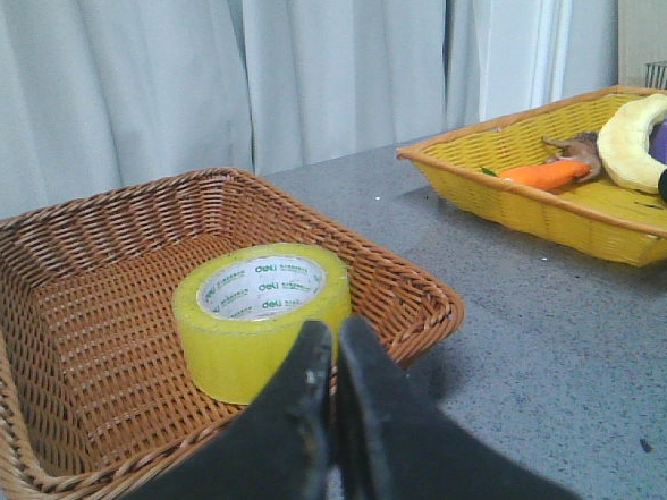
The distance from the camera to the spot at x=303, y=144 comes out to 0.76 m.
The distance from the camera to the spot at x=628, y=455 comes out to 0.31 m.
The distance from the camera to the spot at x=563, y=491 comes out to 0.05 m.
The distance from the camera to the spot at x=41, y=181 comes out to 0.59 m.
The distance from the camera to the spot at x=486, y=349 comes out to 0.39 m.
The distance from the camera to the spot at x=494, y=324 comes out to 0.41 m.
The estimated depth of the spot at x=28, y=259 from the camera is 0.46 m.
